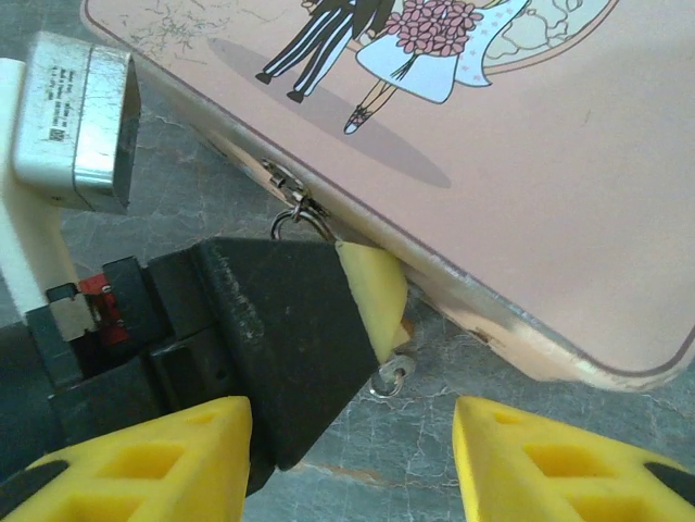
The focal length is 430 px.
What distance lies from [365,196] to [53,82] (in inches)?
3.40

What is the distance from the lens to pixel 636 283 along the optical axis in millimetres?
108

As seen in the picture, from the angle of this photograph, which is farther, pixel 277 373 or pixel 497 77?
pixel 497 77

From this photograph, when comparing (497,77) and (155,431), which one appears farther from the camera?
(497,77)

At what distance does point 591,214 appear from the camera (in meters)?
0.115

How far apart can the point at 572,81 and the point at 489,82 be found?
2.5cm

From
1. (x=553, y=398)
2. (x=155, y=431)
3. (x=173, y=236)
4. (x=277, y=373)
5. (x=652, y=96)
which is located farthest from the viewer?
(x=173, y=236)

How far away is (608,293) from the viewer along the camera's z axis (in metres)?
0.108

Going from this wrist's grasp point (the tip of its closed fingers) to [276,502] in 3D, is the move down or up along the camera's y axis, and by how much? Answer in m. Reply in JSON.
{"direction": "down", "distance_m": 0.073}

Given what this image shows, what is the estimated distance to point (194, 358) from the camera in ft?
0.324

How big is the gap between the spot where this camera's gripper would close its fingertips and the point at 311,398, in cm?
1.5

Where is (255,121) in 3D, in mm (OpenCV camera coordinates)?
(-32, -45, 141)

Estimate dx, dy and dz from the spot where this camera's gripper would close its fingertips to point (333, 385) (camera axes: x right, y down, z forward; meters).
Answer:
(-0.005, -0.003, 0.014)

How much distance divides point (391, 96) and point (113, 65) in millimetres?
80

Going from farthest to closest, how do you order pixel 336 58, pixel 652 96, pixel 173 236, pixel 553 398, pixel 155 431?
pixel 173 236
pixel 553 398
pixel 336 58
pixel 652 96
pixel 155 431

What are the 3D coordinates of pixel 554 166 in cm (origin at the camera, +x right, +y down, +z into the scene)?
(5.8, -2.6, 12.1)

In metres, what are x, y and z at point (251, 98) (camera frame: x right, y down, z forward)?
(-0.034, -0.054, 0.144)

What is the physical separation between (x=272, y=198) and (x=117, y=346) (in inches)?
5.52

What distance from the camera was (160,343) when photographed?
0.099 meters

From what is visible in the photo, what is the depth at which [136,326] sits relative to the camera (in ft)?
0.328

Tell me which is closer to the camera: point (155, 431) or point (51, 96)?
point (155, 431)

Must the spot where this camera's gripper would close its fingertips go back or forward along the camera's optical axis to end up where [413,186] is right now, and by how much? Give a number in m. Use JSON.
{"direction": "forward", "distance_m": 0.032}

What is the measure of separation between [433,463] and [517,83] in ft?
0.495

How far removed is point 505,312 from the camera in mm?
114

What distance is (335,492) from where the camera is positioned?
0.183 m

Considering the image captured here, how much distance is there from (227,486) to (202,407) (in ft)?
0.051

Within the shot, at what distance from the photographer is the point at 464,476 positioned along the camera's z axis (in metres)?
0.086
